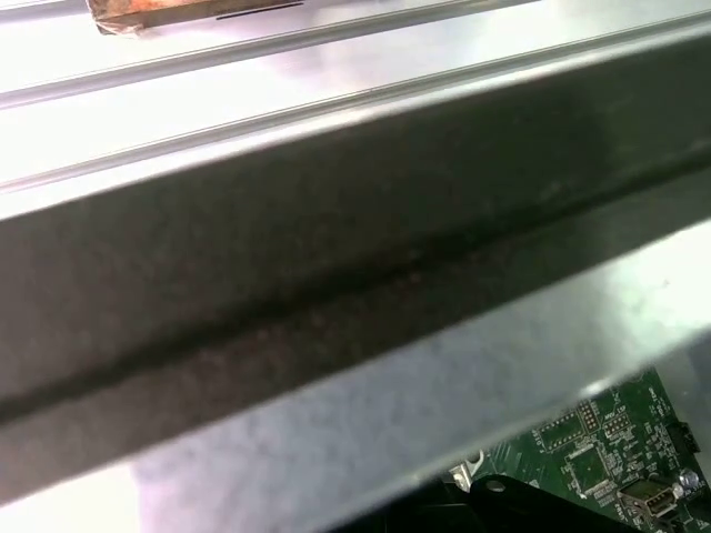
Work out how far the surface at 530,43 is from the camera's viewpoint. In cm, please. approximately 24cm
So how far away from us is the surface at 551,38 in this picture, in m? approximately 0.25m
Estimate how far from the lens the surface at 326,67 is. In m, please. approximately 0.22m
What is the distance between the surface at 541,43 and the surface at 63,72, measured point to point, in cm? approximately 24cm
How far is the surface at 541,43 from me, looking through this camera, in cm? approximately 24cm
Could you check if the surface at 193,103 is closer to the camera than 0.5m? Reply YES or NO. YES
